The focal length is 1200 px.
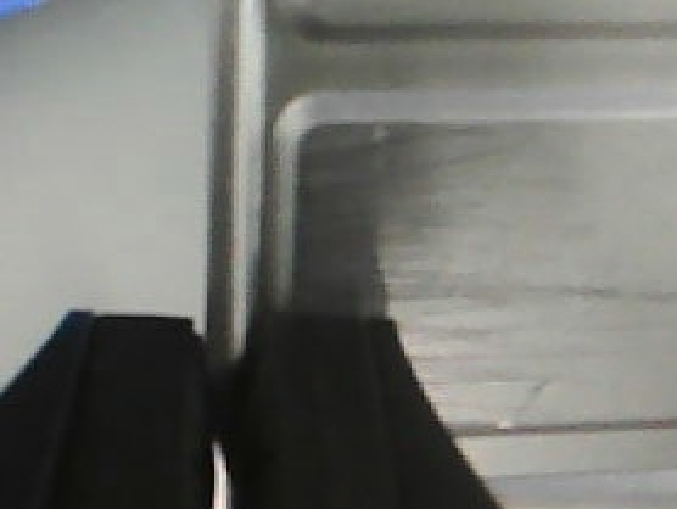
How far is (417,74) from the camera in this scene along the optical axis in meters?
0.120

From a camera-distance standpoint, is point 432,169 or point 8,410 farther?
point 432,169

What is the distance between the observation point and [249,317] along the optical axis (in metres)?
0.112

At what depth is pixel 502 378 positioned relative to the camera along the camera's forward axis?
157mm

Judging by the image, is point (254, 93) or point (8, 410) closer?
point (8, 410)

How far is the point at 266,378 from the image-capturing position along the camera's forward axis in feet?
0.324

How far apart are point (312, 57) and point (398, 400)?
3.6 centimetres

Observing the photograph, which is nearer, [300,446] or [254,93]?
[300,446]

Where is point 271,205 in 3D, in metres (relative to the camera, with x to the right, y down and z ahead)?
(-0.006, -0.005, 0.116)

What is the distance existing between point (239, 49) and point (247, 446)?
3.7 centimetres

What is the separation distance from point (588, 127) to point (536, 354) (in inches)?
1.20

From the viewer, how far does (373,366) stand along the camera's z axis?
0.101 metres

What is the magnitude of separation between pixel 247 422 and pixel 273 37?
0.119 ft

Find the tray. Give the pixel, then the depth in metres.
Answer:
(624, 96), 0.143 metres

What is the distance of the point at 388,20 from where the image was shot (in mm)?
116

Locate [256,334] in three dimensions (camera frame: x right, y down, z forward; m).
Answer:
(-0.007, 0.007, 0.109)

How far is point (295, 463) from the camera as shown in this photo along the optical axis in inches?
3.42

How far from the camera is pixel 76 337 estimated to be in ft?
0.342
